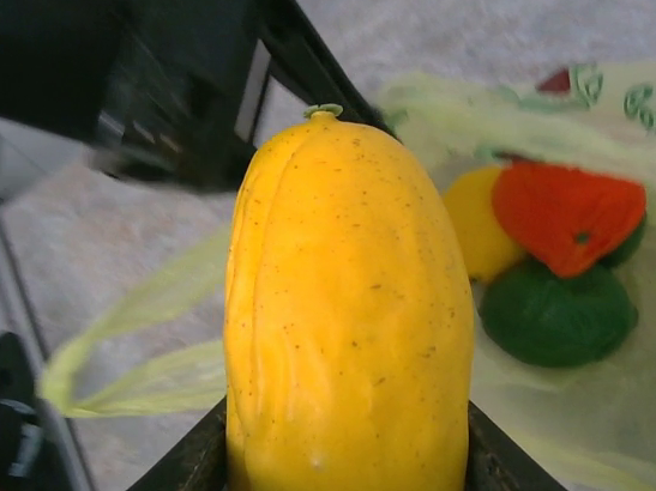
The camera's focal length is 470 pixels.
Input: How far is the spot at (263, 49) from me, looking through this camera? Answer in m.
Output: 0.131
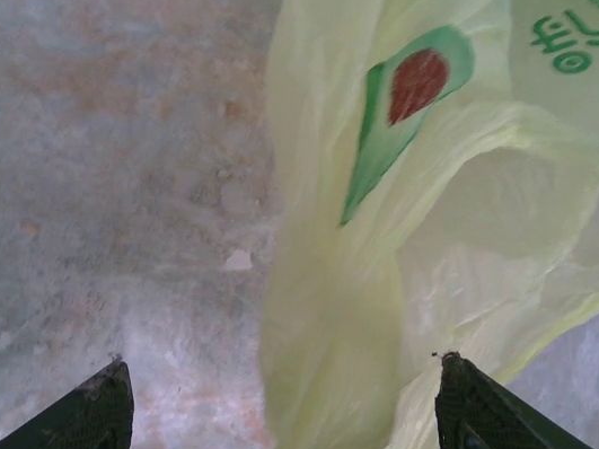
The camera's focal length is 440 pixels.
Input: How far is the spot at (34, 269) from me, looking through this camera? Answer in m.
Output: 0.125
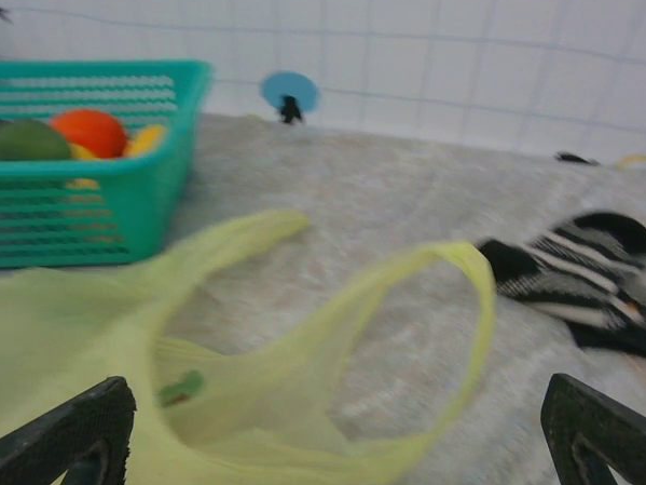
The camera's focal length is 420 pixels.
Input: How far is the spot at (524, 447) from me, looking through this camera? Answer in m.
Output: 0.227
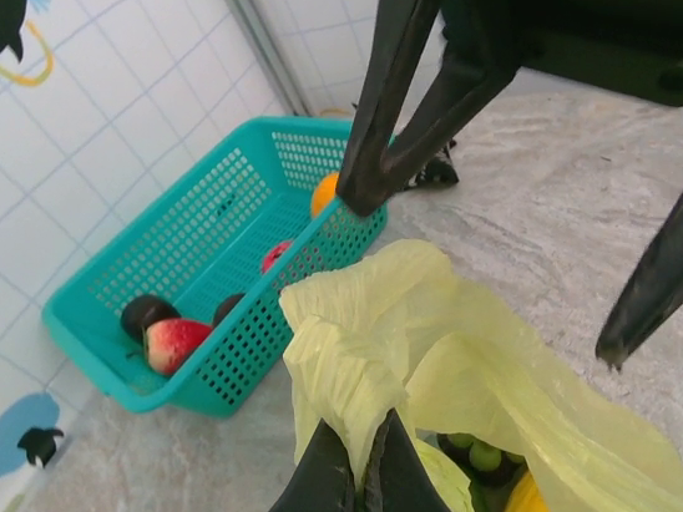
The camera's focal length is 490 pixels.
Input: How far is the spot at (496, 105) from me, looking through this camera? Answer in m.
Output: 0.636
